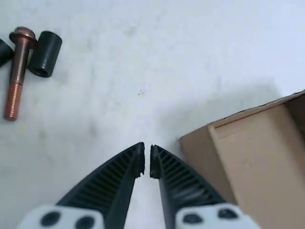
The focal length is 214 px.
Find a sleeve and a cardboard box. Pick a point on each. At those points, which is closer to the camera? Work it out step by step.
Sleeve: at (45, 53), depth ~ 16.7 cm
Cardboard box: at (257, 158), depth ~ 21.1 cm
Depths: 16.7 < 21.1
Closer to the camera: sleeve
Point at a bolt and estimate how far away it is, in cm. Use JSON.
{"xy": [18, 71], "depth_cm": 16.0}
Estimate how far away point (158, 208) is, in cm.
17.0
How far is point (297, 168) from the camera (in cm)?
22.3
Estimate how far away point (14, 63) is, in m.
0.160
